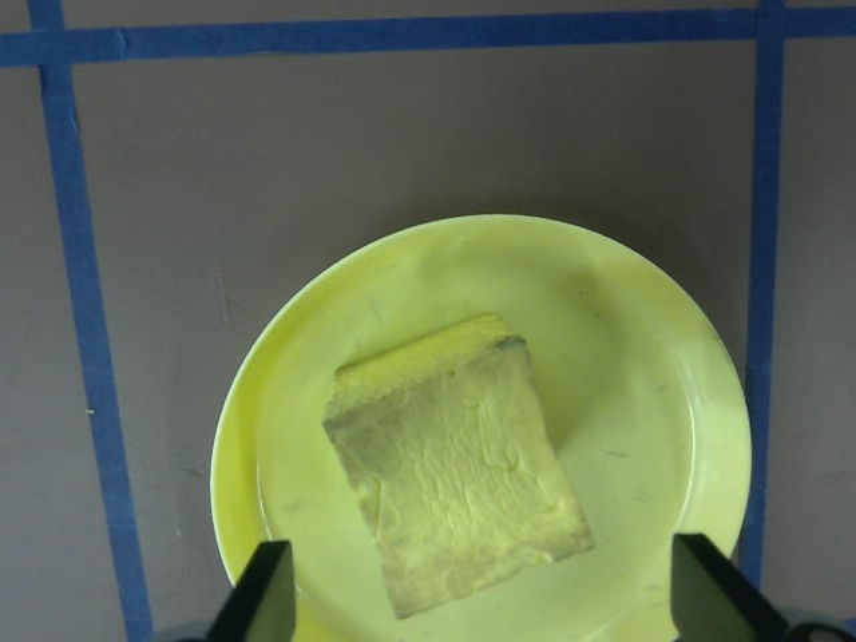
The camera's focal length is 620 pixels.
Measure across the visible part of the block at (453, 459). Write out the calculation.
Physical size ≈ 7.8 cm
Edges: (409, 343), (499, 582)
Size in pixels = √((499 - 409)² + (582 - 343)²) = 255 px
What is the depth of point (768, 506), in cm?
24.3
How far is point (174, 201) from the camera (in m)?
0.20
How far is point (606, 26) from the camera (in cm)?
20.5
